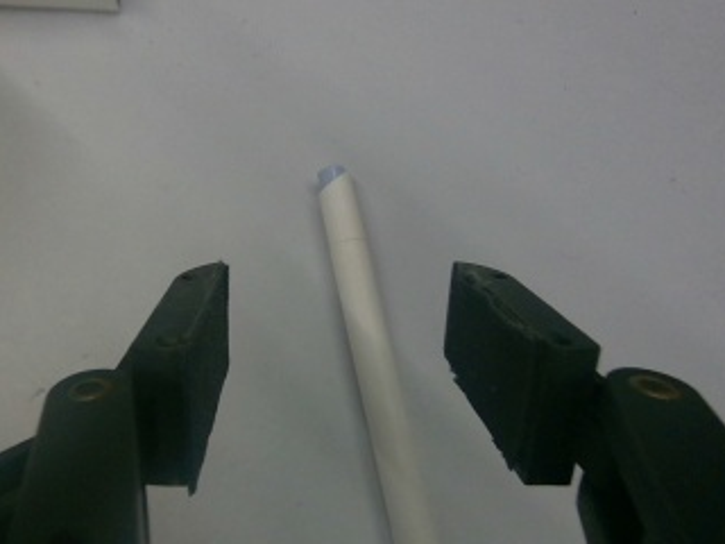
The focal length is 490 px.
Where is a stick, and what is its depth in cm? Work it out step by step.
Location: (343, 223)
Endpoints: (354, 362), (393, 353)
Apparent span = sqrt((393 - 354)^2 + (362 - 353)^2) = 40 px
Actual span: about 1.3 cm
Depth = focal length * actual span / apparent span = 490 * 1.3 / 40 = 15.9 cm
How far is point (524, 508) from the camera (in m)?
0.16
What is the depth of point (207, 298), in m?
0.09
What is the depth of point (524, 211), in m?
0.18
